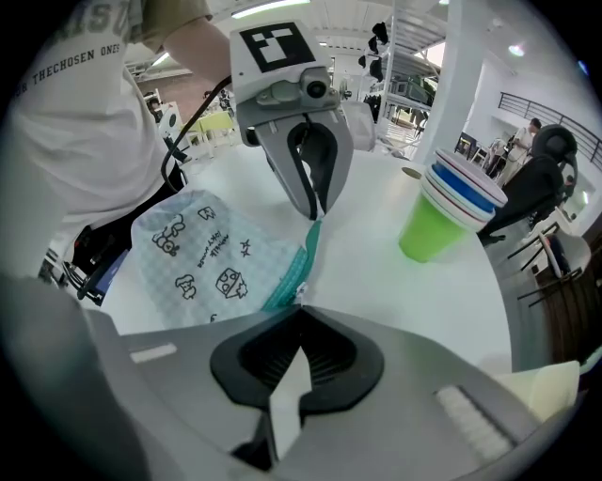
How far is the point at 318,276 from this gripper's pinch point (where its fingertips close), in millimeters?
37

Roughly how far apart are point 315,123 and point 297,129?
20 mm

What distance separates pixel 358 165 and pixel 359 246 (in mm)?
223

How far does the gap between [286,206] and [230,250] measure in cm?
10.2

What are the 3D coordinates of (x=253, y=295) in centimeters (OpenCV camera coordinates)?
(-4.1, 4.6, 10.5)

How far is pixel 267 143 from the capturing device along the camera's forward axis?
0.11 meters

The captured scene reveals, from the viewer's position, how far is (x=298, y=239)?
0.529ft

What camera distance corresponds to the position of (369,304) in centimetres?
11.6

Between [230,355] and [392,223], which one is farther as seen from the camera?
[392,223]

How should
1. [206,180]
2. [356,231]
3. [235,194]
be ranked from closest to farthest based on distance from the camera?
[356,231] < [235,194] < [206,180]

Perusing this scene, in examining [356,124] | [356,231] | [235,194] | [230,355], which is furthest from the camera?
[356,124]

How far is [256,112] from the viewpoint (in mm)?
102

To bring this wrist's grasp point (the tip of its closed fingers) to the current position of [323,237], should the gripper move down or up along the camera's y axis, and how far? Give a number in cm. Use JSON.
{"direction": "up", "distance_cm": 5.4}

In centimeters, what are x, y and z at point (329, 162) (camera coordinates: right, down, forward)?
(2.4, -7.5, 12.7)

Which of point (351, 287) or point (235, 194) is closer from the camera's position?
point (351, 287)

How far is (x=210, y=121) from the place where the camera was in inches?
67.22

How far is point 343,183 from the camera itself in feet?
0.43

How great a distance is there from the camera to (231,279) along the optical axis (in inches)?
4.31

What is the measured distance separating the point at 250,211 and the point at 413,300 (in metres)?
0.22

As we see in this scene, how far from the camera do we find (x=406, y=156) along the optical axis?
1.25 m

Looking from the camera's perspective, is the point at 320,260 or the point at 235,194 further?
the point at 235,194

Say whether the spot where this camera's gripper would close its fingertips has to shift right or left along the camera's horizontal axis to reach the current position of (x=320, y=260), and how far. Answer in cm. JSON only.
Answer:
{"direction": "right", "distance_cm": 2.3}

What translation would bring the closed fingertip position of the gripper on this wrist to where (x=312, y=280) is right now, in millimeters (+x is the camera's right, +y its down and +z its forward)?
(14, -13, 24)

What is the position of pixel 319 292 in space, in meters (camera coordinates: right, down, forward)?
(0.013, 0.050, 0.124)

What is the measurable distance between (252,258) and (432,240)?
0.18 metres

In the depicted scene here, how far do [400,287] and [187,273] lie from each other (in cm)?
20.5

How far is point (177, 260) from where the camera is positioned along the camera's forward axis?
10.1 centimetres
